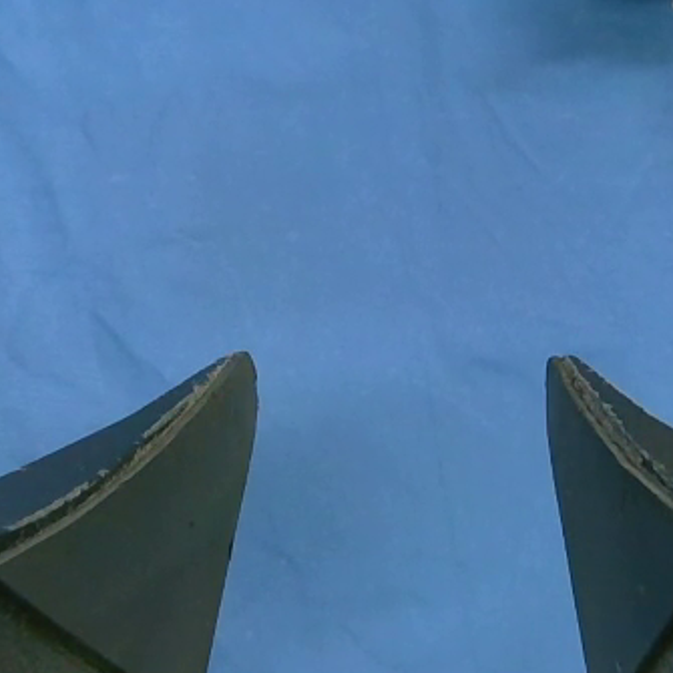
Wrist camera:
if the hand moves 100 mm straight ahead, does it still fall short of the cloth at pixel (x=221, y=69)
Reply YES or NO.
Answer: YES
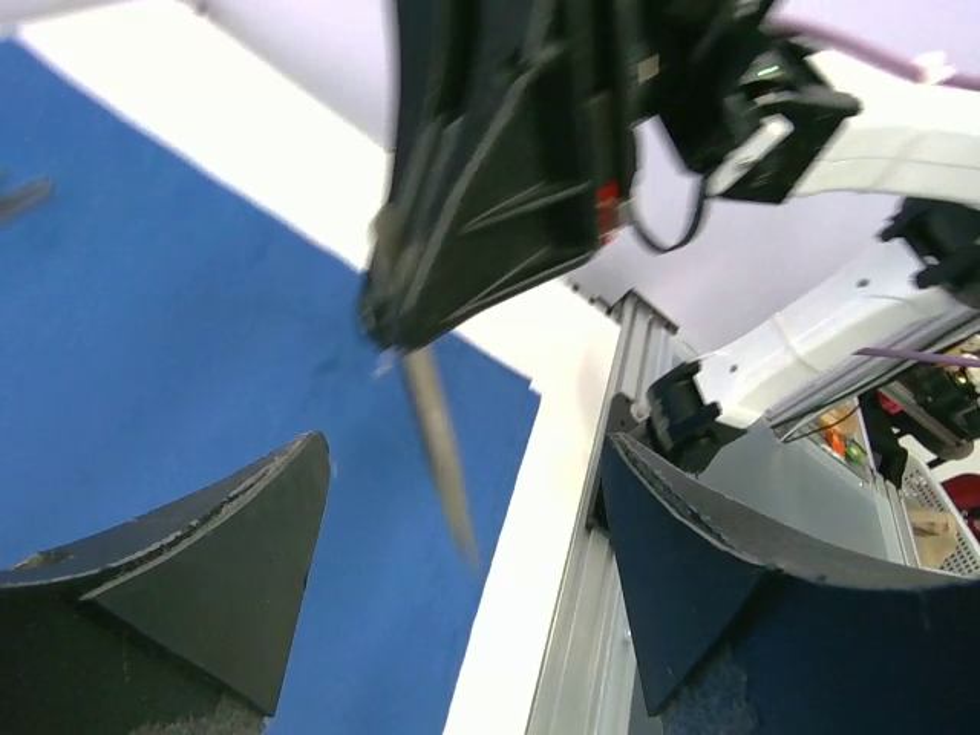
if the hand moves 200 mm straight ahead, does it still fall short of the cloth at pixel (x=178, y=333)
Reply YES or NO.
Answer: YES
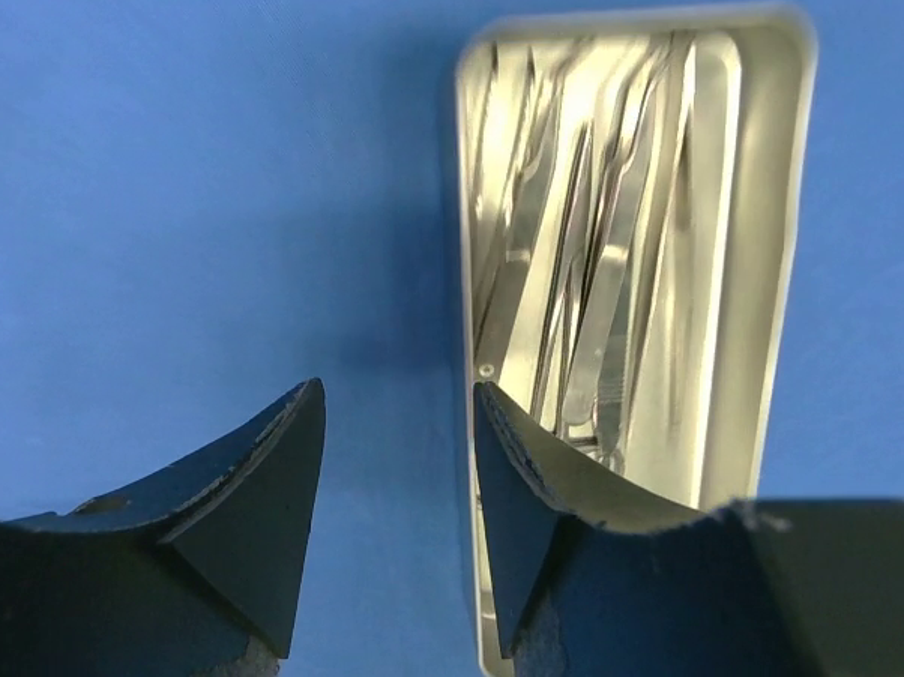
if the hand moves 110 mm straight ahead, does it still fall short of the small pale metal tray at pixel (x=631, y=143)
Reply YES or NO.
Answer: NO
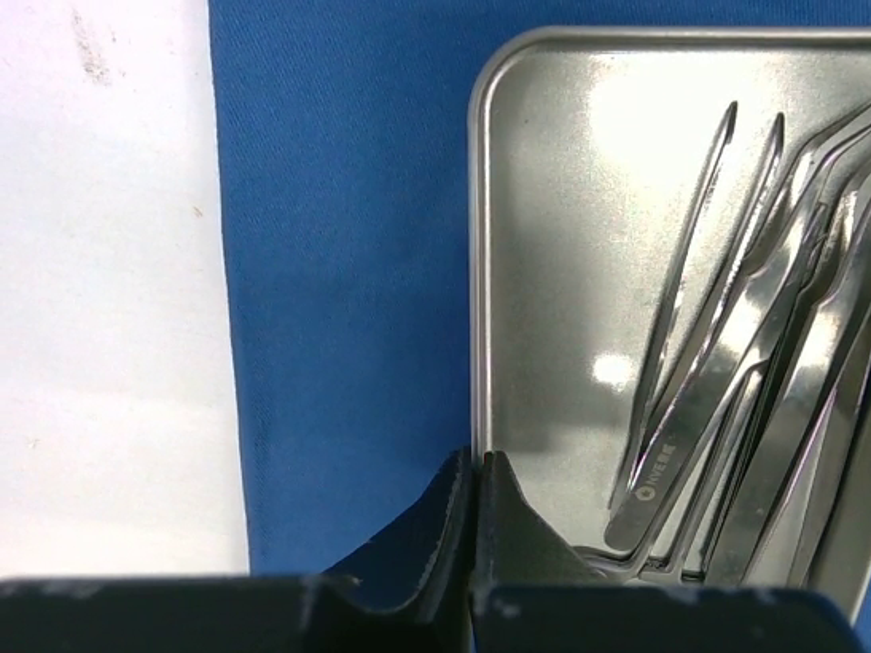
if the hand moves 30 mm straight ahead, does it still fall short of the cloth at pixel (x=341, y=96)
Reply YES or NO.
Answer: YES
